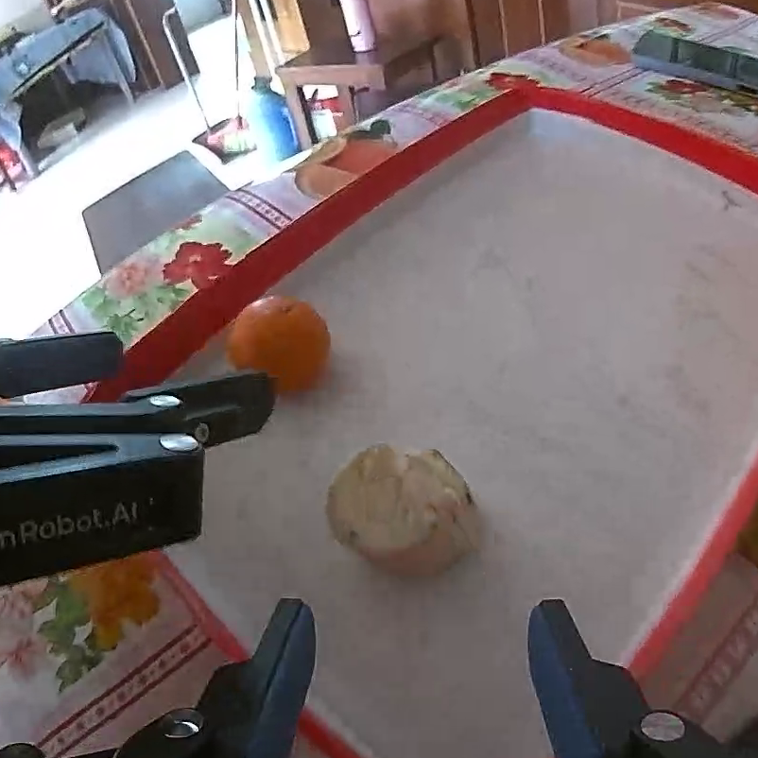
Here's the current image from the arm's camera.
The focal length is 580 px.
Looking at the front of a transparency of this image, is the pale round chunk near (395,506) on the left or right of the orange near (279,335)?
[1] right
[2] left
Answer:
[1] right
Suppose the pale round chunk leans over sideways onto the orange near (279,335). Which side of the pale round chunk should be propped, left or right, camera's view?
[1] right
[2] left
Answer:
[2] left
